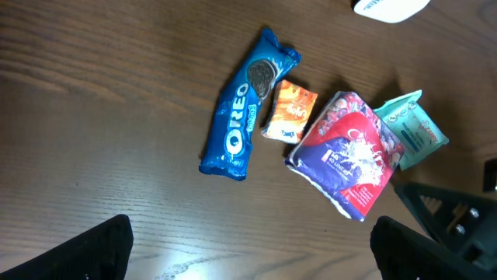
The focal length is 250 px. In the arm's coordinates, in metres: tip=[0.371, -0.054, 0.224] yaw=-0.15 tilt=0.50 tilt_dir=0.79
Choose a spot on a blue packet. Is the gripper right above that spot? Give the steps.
Blue packet: at (272, 61)
Going straight down, the gripper lands at: (192, 156)
Gap right in the image ≈ 0.091 m
Gap up in the image ≈ 0.118 m
Image right, in the arm's axes = (cos(yaw), sin(yaw)) = (cos(-0.15), sin(-0.15)) = (0.989, -0.149)
Image up, in the arm's axes = (-sin(yaw), cos(yaw)) = (0.149, 0.989)
Move = gap right × image right + gap up × image up = 0.091 × (0.989, -0.149) + 0.118 × (0.149, 0.989) = (0.108, 0.103) m
Target = tip + move = (0.371, -0.054) + (0.108, 0.103) = (0.479, 0.049) m
Distance to move = √(0.108² + 0.103²) = 0.149 m
Lined up (within 0.02 m)? 0.149 ≥ 0.02, so no
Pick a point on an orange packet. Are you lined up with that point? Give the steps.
Orange packet: at (293, 101)
Going straight down, the gripper lands at: (192, 156)
Gap right in the image ≈ 0.121 m
Gap up in the image ≈ 0.071 m
Image right, in the arm's axes = (cos(yaw), sin(yaw)) = (cos(-0.15), sin(-0.15)) = (0.989, -0.149)
Image up, in the arm's axes = (-sin(yaw), cos(yaw)) = (0.149, 0.989)
Move = gap right × image right + gap up × image up = 0.121 × (0.989, -0.149) + 0.071 × (0.149, 0.989) = (0.130, 0.052) m
Target = tip + move = (0.371, -0.054) + (0.130, 0.052) = (0.501, -0.002) m
Distance to move = √(0.130² + 0.052²) = 0.140 m
Lined up (within 0.02 m)? 0.140 ≥ 0.02, so no
